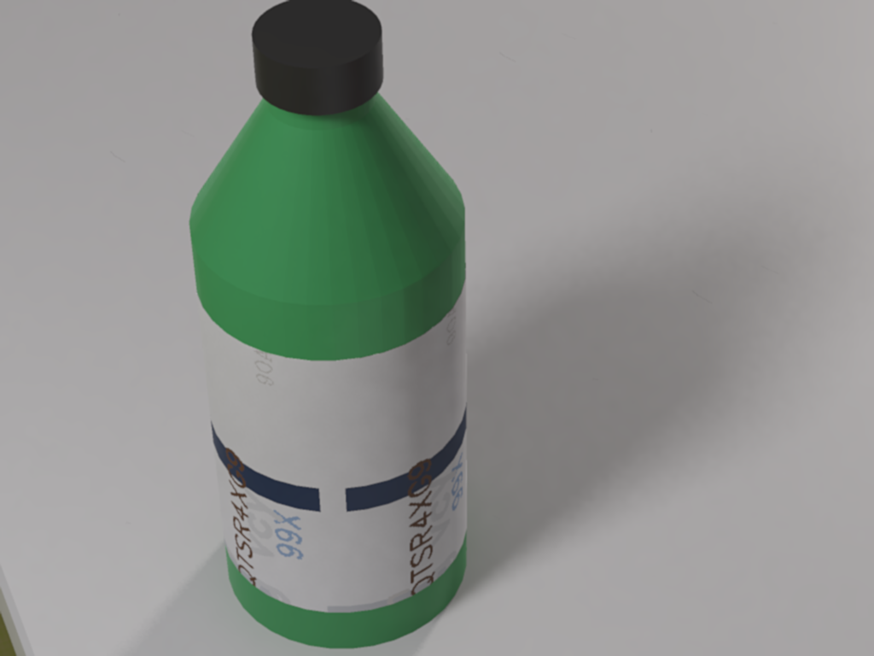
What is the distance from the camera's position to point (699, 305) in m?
0.69

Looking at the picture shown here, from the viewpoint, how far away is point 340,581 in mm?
567

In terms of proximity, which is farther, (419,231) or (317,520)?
(317,520)

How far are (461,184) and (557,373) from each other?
0.332 feet

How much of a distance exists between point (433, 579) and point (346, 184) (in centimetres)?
13.2

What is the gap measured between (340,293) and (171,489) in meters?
0.15

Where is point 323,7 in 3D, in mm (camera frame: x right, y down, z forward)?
(-27, -75, 501)

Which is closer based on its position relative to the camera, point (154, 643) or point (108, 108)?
point (154, 643)

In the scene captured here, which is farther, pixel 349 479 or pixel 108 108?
pixel 108 108

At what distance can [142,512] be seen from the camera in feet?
2.05

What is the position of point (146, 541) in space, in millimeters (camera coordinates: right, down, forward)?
(-83, 61, 616)

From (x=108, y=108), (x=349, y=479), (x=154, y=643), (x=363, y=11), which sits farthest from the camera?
(x=108, y=108)

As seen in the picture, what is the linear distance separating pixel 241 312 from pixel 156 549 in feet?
0.41

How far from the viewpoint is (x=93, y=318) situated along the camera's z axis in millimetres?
690

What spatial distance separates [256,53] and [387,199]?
0.151ft

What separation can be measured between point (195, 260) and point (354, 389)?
0.165ft

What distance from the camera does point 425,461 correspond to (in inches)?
21.67

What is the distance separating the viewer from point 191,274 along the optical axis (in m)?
0.70

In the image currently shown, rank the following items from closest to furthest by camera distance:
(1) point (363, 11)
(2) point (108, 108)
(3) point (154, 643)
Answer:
(1) point (363, 11)
(3) point (154, 643)
(2) point (108, 108)

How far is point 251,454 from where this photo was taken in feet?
1.79

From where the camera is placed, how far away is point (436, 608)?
0.59 m

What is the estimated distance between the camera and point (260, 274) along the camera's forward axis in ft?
1.66

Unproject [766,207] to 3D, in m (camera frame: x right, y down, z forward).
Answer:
(0.111, -0.041, 0.728)
